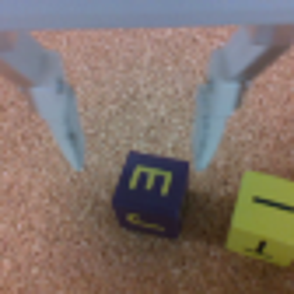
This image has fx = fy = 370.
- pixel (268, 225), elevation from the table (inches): 1.4
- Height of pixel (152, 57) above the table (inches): 0.0
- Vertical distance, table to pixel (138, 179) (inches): 1.4
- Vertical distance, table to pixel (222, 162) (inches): 0.0
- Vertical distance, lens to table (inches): 8.2
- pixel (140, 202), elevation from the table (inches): 1.3
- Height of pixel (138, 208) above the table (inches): 1.3
